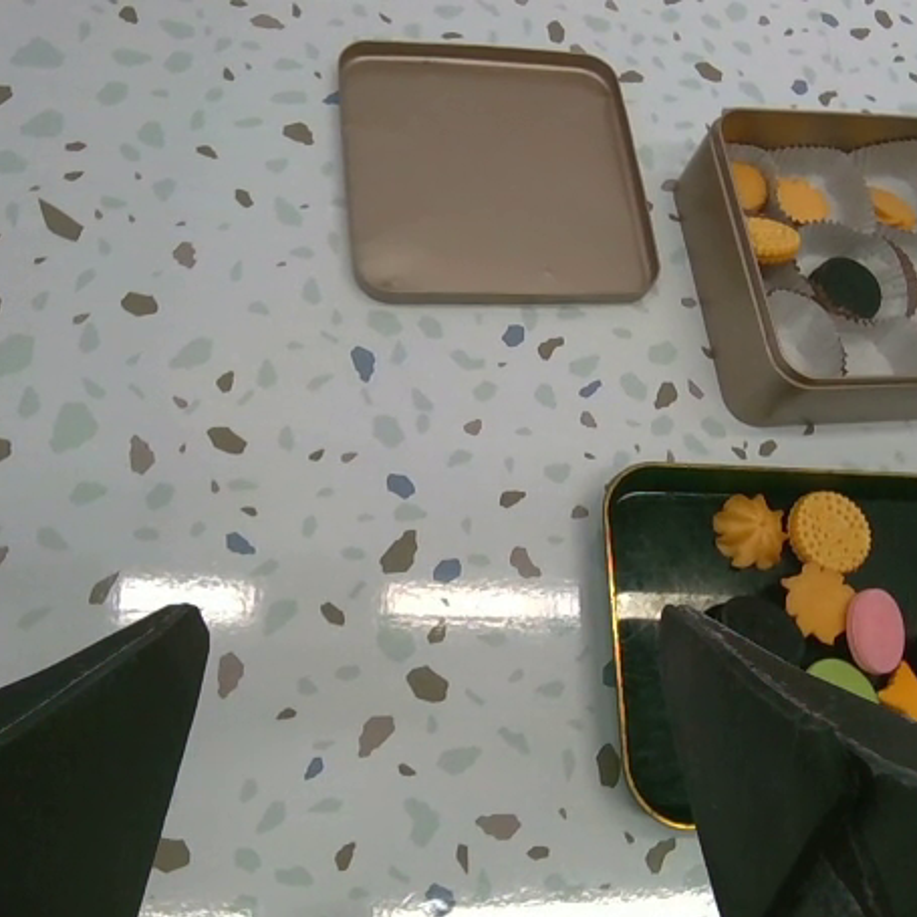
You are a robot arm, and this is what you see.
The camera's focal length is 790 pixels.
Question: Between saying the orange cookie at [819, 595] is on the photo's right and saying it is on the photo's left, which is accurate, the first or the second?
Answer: the first

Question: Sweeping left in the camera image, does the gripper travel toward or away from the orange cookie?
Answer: away from

